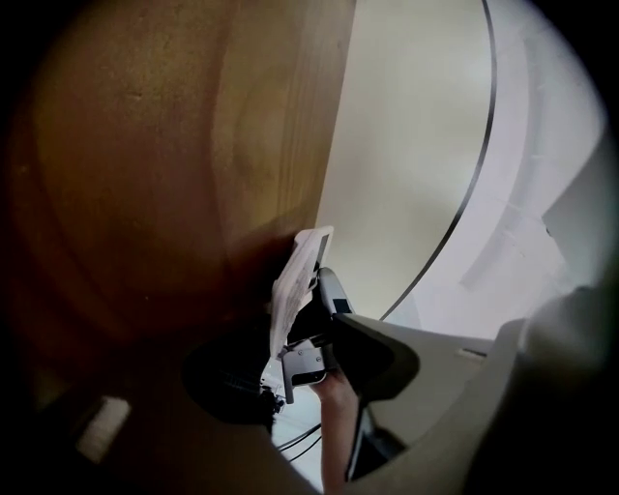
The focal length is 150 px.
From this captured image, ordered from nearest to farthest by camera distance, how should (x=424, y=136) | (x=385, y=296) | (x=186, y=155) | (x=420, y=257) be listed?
(x=186, y=155), (x=424, y=136), (x=420, y=257), (x=385, y=296)

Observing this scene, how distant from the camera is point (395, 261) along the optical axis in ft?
0.889

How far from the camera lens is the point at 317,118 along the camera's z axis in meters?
0.119

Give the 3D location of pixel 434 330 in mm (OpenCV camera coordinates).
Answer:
(1582, 1063, 1329)

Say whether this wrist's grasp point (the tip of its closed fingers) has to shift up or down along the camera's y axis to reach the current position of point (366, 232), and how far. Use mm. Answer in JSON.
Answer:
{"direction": "up", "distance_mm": 78}

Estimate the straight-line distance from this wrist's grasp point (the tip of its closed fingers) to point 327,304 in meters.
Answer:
0.069

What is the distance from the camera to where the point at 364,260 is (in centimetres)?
29.2

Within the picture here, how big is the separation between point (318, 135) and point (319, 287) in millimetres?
186

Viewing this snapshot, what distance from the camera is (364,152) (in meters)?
0.194

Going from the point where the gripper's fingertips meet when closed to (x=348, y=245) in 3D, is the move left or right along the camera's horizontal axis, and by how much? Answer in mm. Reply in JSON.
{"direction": "right", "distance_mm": 73}

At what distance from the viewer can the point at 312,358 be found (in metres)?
0.141

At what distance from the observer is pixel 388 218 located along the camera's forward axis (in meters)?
0.234

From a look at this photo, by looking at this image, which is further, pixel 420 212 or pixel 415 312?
pixel 415 312

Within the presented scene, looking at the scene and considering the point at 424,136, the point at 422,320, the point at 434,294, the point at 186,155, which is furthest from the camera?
the point at 434,294

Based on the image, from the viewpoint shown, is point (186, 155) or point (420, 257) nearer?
point (186, 155)

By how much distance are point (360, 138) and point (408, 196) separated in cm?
12.0

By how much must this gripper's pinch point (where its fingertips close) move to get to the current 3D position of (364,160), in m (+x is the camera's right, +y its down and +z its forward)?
(0.079, -0.187, 0.090)

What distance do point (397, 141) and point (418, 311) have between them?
7.152ft

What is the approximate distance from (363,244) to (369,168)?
13.8cm

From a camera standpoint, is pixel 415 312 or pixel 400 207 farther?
pixel 415 312

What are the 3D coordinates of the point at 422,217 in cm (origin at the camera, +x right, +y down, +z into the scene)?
(19.7, -4.9, 21.3)

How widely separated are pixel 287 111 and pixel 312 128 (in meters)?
0.056

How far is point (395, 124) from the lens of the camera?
0.518ft

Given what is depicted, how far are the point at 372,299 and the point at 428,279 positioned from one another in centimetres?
266.7

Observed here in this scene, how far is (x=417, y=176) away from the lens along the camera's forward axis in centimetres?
18.6

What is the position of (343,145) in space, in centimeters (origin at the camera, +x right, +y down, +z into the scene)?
(5.5, -15.5, 19.7)

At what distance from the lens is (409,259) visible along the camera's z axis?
0.258 meters
